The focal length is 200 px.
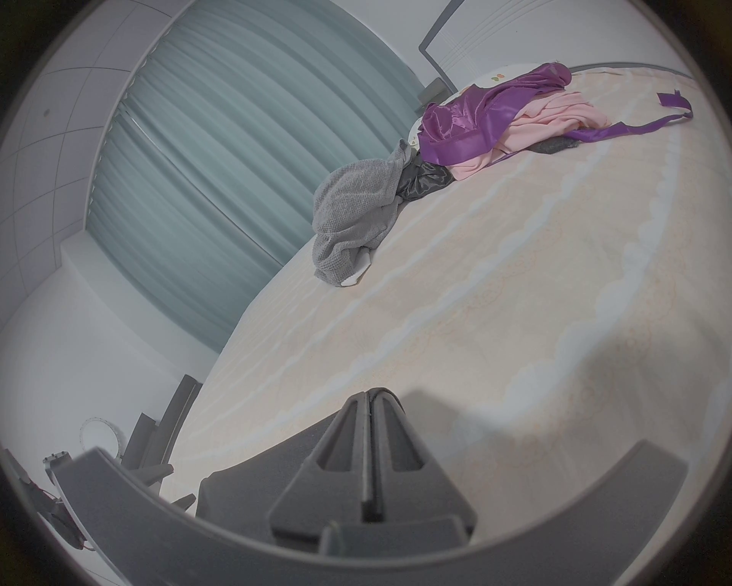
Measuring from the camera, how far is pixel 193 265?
1438 millimetres

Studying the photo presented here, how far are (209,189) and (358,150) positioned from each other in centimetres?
115.1

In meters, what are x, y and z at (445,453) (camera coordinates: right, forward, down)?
(0.036, 0.070, 0.071)

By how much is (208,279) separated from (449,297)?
2.07m

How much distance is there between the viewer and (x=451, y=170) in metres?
0.25

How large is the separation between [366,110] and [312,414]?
1554 millimetres

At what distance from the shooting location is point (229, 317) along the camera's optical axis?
178.7cm

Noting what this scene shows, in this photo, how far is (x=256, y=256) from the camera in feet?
4.86

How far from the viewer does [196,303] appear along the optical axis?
64.86 inches

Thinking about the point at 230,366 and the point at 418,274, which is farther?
the point at 230,366

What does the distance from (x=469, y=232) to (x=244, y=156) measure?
5.194ft

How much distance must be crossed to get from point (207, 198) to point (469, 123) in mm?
1753

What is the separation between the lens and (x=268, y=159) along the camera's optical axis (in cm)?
111.1

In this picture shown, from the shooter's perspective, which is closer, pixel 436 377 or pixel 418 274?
pixel 436 377

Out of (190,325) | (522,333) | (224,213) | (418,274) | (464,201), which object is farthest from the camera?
(190,325)

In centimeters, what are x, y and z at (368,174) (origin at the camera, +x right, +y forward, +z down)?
(0.5, 29.5, -19.5)

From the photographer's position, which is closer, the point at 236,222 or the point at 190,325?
the point at 236,222

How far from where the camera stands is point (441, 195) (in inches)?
9.78

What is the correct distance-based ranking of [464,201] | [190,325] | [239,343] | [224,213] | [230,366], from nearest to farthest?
[464,201] < [230,366] < [239,343] < [224,213] < [190,325]

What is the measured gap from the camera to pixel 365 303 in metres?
0.20

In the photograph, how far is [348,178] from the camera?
11.74 inches

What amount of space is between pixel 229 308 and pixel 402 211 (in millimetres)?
2023

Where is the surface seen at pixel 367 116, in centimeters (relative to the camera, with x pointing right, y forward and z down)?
(1.4, 102.8, -115.9)
